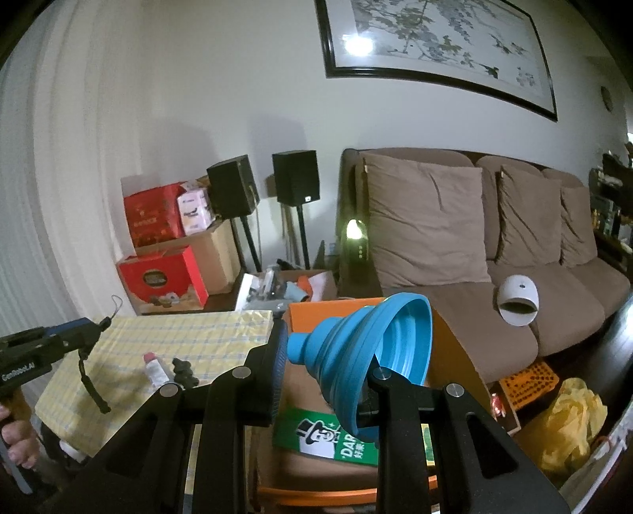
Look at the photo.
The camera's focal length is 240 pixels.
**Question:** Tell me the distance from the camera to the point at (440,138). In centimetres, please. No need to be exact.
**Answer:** 99

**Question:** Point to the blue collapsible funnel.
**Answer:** (372,352)

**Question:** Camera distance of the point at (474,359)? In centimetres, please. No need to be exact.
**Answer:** 53

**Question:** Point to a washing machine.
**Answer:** no washing machine in view

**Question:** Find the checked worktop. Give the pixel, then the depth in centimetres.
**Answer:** (178,340), 45 cm

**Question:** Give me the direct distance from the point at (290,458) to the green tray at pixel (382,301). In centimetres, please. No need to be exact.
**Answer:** no green tray in this image

